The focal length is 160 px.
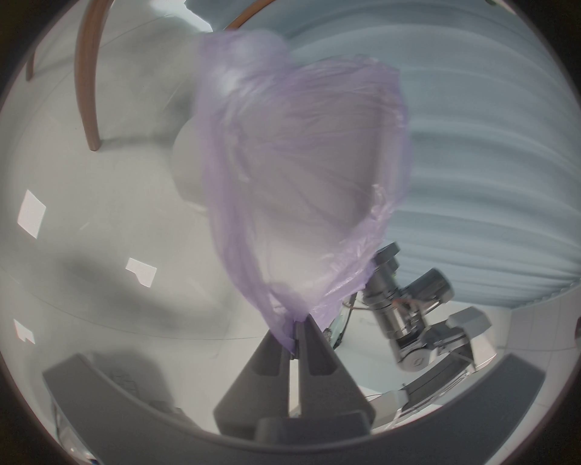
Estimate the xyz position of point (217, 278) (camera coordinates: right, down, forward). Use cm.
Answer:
(-22.9, 14.2, 45.1)

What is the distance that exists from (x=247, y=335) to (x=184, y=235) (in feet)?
1.594

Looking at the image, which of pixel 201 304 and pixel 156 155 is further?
pixel 201 304

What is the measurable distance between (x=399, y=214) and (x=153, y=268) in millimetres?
957

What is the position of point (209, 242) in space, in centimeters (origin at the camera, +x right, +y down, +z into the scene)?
(-23.6, 2.7, 42.2)

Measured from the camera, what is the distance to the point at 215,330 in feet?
1.472

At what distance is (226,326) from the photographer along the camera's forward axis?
48.7cm

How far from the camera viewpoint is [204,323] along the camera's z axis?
415mm

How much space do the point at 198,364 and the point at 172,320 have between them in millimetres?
215

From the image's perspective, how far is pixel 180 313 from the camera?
351 millimetres

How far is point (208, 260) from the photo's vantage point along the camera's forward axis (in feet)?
1.386

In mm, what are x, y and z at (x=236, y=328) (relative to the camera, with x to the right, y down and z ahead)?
(-207, 367, 525)

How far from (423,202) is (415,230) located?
0.221m

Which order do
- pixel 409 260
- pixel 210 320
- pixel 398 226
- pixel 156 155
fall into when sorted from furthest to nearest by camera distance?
1. pixel 409 260
2. pixel 398 226
3. pixel 210 320
4. pixel 156 155

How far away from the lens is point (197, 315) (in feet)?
1.296

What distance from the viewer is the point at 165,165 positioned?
292 millimetres

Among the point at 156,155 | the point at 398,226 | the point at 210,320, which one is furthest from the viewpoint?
the point at 398,226

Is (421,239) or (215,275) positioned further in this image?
(421,239)

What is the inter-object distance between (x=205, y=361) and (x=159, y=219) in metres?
0.493

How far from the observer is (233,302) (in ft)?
1.663

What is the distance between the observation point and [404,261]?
104.0 centimetres

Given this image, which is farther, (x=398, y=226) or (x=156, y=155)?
(x=398, y=226)

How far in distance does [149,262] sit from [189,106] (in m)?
0.408
